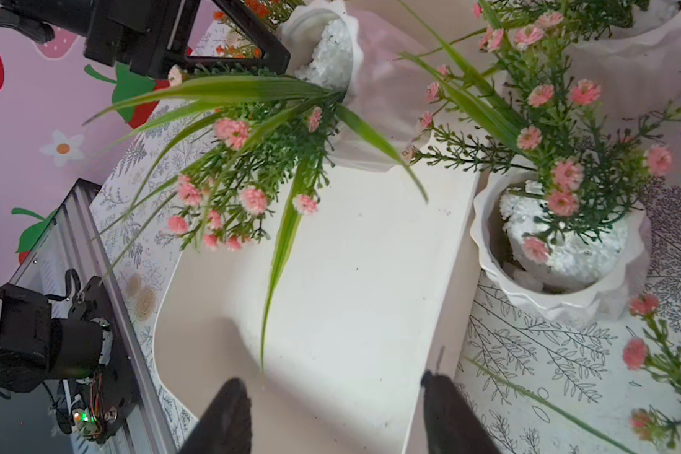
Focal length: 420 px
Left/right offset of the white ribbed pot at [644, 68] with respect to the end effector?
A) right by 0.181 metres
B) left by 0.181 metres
A)
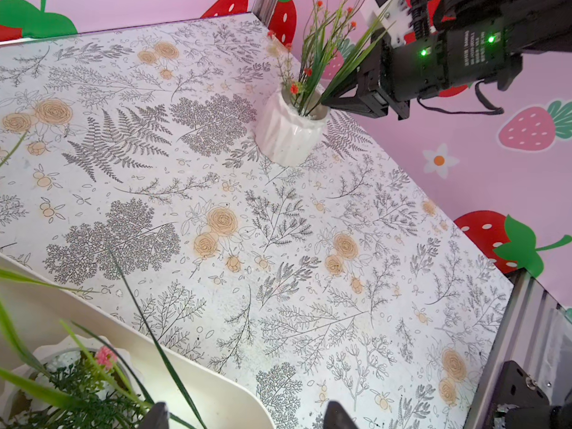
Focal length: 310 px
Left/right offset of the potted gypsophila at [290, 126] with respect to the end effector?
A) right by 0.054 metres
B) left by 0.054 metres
A)
